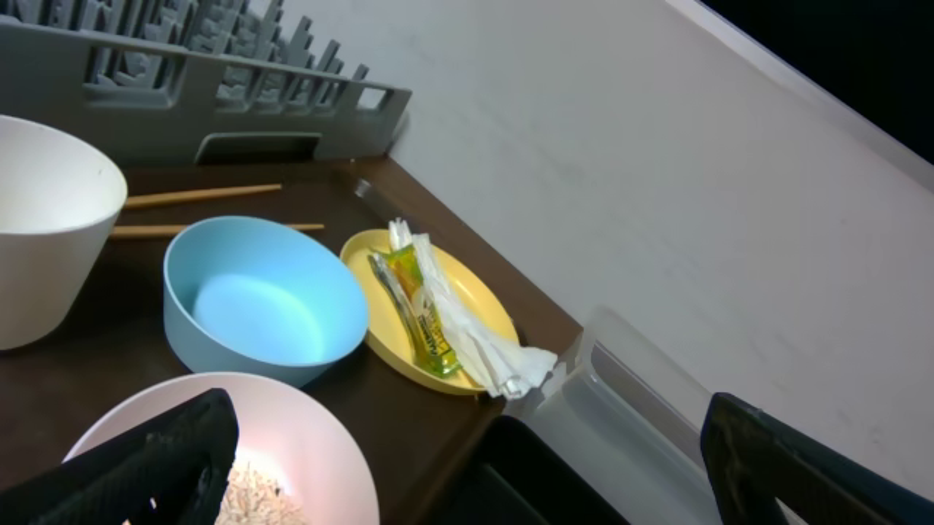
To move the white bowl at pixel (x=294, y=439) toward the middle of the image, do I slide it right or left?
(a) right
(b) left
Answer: a
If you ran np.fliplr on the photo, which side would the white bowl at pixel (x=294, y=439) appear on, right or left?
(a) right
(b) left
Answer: a
